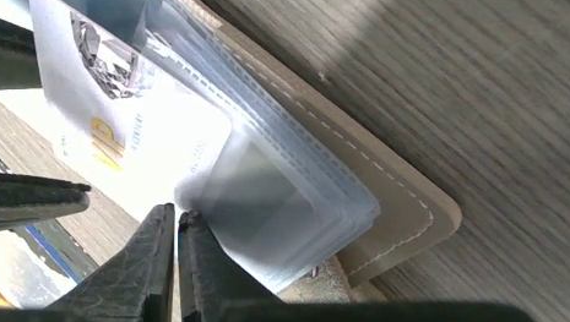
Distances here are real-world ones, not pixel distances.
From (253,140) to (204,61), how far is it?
0.062 ft

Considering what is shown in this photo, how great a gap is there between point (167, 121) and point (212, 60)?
0.020 meters

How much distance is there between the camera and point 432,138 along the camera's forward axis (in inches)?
3.81

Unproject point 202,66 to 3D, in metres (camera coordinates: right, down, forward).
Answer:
(-0.017, -0.019, 0.107)

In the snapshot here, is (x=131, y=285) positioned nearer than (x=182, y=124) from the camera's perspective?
Yes

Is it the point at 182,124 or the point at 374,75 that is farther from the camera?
the point at 182,124

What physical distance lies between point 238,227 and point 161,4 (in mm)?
56

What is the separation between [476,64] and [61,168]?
7.80 inches

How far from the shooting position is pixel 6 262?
506 mm

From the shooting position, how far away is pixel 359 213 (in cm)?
10.5

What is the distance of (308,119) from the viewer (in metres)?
0.105

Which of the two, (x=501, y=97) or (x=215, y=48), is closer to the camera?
(x=501, y=97)

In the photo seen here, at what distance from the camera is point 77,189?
0.433ft

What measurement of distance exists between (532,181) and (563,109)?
1.4 centimetres

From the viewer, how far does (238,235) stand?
133 mm

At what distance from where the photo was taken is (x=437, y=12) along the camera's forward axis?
0.268 feet

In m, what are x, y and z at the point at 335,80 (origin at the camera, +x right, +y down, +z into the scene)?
(0.009, -0.015, 0.101)

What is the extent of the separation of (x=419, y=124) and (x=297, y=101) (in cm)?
2.3

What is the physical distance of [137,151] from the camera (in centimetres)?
13.4

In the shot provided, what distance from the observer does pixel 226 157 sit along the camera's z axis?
11.8 centimetres

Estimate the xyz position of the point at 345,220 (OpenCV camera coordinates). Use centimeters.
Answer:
(1.1, 1.2, 10.7)
